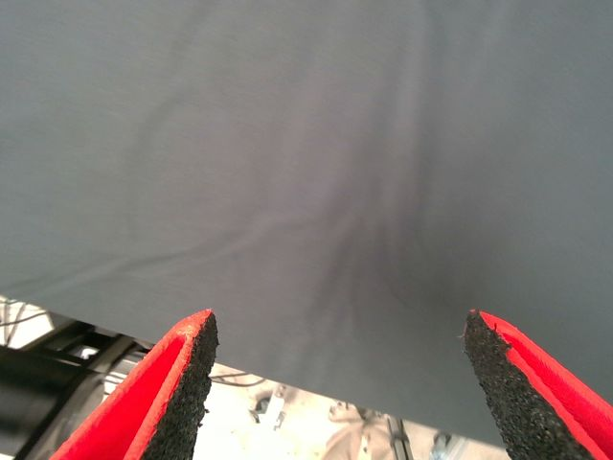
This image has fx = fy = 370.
pixel x=231, y=208 or pixel x=24, y=440 farther away ... Pixel x=24, y=440
less depth (pixel x=514, y=425 vs pixel x=360, y=71) ... Pixel x=514, y=425
distance from camera to pixel x=527, y=109 ... 22 centimeters
